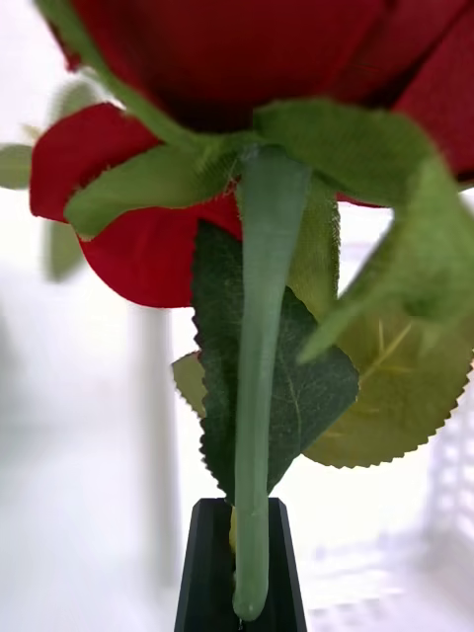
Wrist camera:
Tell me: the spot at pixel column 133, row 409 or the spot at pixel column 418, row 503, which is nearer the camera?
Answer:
spot at pixel column 133, row 409
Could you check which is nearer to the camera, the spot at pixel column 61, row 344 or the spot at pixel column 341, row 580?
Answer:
spot at pixel column 61, row 344
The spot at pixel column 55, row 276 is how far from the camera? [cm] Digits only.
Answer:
25.9
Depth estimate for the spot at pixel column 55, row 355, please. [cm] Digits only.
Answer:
26.8
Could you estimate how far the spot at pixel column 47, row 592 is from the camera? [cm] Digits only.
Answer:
29.8
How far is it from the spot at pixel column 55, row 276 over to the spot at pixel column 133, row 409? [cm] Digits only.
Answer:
10.9
